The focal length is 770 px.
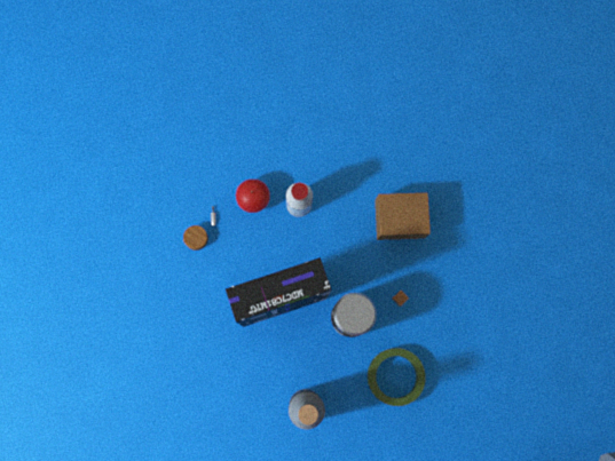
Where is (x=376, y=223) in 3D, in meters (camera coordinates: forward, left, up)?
(1.447, -0.130, 0.013)

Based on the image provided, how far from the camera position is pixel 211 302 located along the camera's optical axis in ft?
4.654

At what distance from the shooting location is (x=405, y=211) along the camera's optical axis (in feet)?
4.574

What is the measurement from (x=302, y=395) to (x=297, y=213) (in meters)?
0.343

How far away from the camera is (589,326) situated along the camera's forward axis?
1.425 m

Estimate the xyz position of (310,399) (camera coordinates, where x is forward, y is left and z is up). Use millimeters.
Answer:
(1231, -5, -273)

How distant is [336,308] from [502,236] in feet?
1.211

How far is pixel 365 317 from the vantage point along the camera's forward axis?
1.310 metres

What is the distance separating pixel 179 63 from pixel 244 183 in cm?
28.9

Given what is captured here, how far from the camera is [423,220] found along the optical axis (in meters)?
1.392

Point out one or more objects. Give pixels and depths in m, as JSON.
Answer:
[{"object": "bottle", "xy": [306, 408], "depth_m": 1.164}, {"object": "can", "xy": [354, 315], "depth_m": 1.310}, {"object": "box", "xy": [402, 216], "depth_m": 1.392}]

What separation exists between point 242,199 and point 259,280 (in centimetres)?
22.6

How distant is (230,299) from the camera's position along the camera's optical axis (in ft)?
3.997

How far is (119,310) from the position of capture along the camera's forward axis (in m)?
1.413

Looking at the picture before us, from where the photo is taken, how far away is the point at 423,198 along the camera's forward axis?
1399 mm
